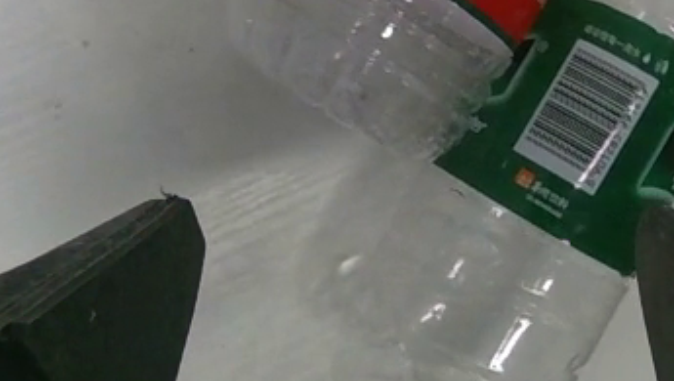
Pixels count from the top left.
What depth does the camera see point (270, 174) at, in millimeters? 243 mm
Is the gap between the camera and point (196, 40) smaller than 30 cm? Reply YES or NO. YES
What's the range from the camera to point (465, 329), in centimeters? 21.1 cm
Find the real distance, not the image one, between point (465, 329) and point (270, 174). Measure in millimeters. 71 mm
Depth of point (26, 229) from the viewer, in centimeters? 23.4 cm
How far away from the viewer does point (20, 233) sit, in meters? 0.234 m
